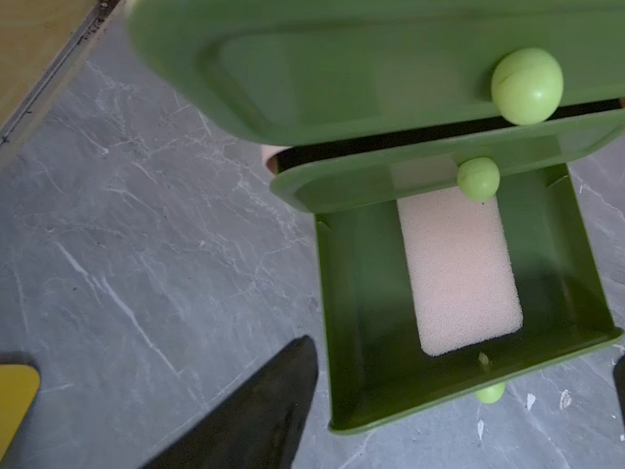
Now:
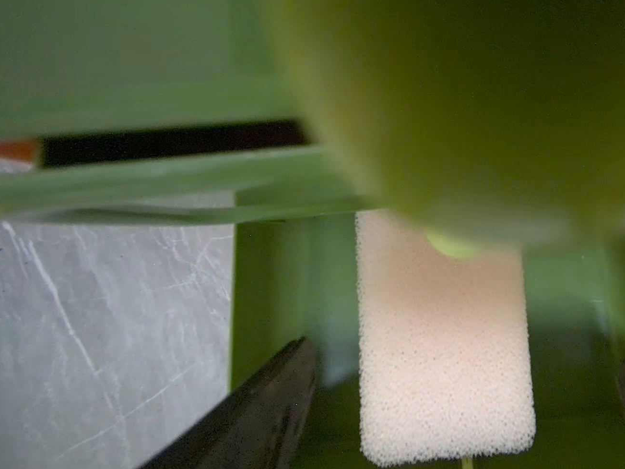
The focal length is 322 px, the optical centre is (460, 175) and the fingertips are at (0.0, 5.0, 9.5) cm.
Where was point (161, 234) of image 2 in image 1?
[222, 256]
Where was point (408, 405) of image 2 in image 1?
[447, 316]
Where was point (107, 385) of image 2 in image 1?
[189, 382]
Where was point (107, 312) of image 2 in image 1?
[182, 324]
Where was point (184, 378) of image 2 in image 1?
[255, 363]
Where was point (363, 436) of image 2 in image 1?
[422, 339]
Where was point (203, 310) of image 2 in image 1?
[265, 308]
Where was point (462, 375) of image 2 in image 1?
[476, 292]
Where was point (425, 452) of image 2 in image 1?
[461, 342]
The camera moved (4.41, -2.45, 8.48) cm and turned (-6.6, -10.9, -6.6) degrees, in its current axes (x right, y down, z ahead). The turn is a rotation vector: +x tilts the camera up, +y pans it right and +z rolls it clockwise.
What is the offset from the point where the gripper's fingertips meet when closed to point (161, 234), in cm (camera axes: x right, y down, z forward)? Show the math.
Match in image 1: (222, 256)
Lens distortion: small
With the camera's turn undone = (222, 256) rotated by (6.6, 10.9, 6.6) degrees = (304, 190)
Shift in x = 304 - 161 = 143 px
Pixels from centre = 304 - 460 = -156 px
Depth = (focal length · move right - pixels from centre · move ahead) / shift = (322 · 4.41 - (-156) · 8.48) / 143 = (1420.02 - (-1322.88)) / 143 = 2742.9 / 143 = 19.2 cm
Right of the camera ≈ -17.9 cm
Down from the camera ≈ 3.3 cm
From the fingertips = (right, down, depth) - fingertips = (-17.9, 3.3, 19.2) - (0.0, 5.0, 9.5) = (-17.9, -1.7, 9.7) cm
Would closing now pinch that exact spot? no
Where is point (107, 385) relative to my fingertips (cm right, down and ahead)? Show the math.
Match in image 1: (189, 382)
Lens distortion: small
With the camera's turn undone = (189, 382) rotated by (6.6, 10.9, 6.6) degrees = (276, 289)
Shift in x = 276 - 107 = 169 px
Pixels from centre = 276 - 460 = -184 px
Depth = (focal length · move right - pixels from centre · move ahead) / shift = (322 · 4.41 - (-184) · 8.48) / 169 = (1420.02 - (-1560.32)) / 169 = 2980.34 / 169 = 17.6 cm
Right of the camera ≈ -19.4 cm
Down from the camera ≈ 10.8 cm
From the fingertips = (right, down, depth) - fingertips = (-19.4, 10.8, 17.6) - (0.0, 5.0, 9.5) = (-19.4, 5.8, 8.1) cm
Would closing now pinch that exact spot? no
